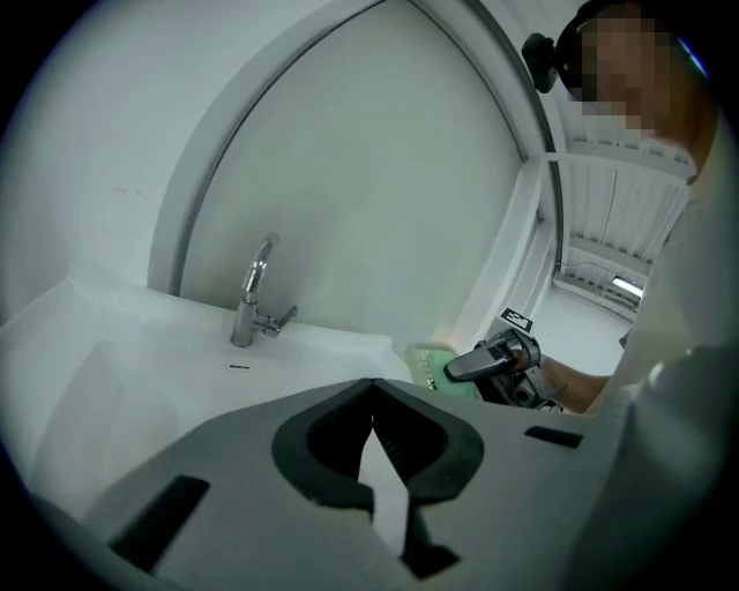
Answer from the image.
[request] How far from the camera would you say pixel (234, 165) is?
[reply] Somewhere near 33.9 centimeters.
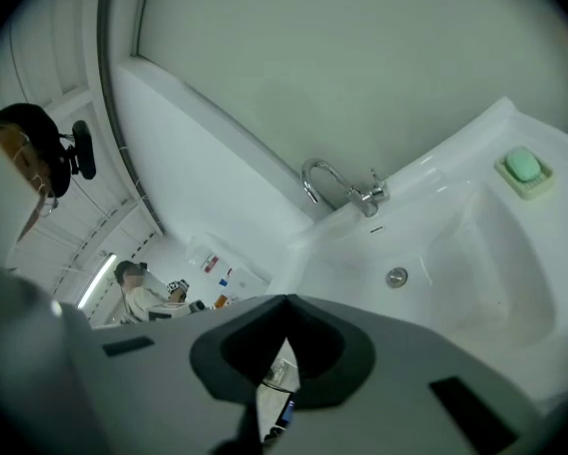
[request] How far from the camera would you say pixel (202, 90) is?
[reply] Somewhere near 54.0 centimeters.
